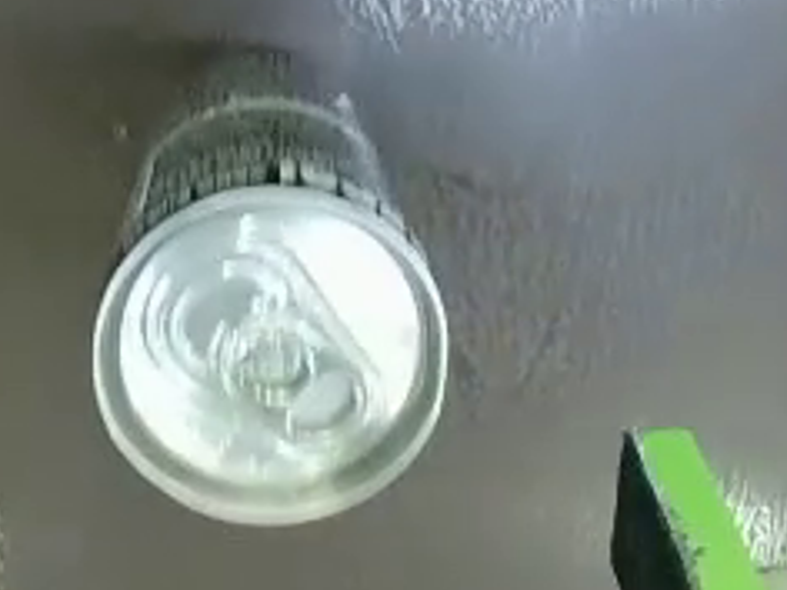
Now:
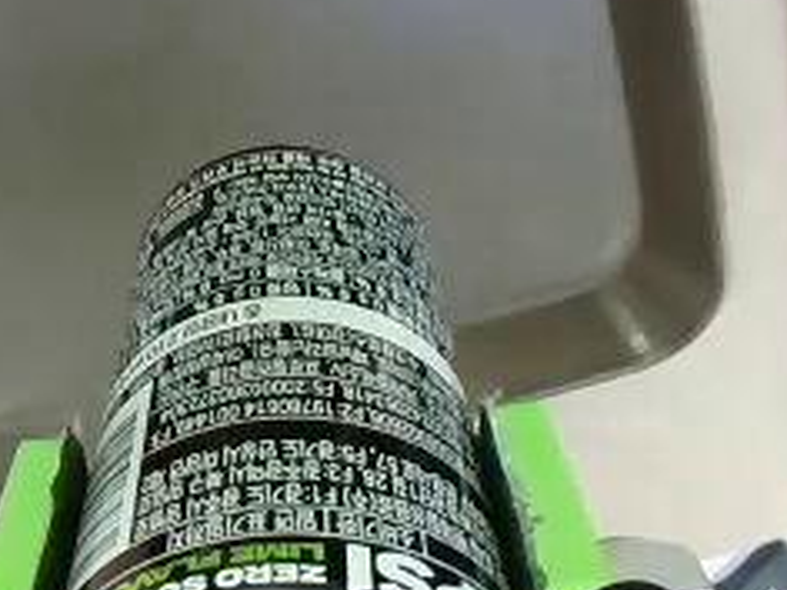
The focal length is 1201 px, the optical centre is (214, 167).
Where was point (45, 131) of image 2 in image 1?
hidden
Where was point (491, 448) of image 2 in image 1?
on the gripper
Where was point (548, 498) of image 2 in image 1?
on the gripper
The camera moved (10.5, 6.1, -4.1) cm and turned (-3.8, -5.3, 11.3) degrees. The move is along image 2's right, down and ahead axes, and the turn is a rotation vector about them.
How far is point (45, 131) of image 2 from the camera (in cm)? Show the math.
In image 1: hidden, so can't triangulate
Depth ~ 35.2 cm
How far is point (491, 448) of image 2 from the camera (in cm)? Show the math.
In image 1: it moves with the camera, so can't triangulate
Depth ~ 13.3 cm
